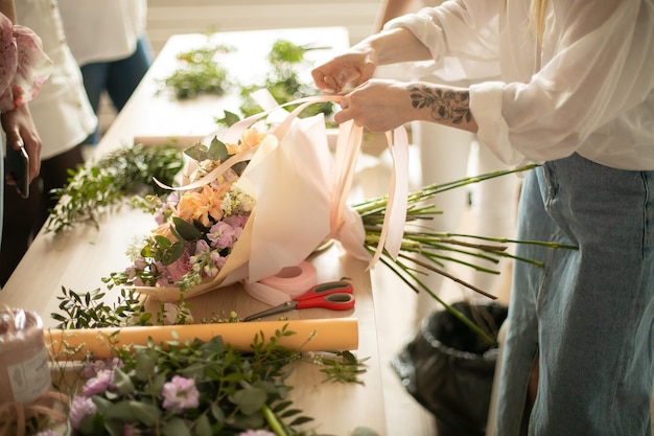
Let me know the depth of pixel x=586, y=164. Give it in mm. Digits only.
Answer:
1811
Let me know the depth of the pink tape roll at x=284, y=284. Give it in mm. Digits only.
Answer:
1878
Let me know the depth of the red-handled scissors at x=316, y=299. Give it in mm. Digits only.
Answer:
1869
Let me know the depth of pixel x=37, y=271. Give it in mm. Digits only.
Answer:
2001
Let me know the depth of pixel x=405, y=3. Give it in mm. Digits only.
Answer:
2564
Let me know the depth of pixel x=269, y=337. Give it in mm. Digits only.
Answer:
1733
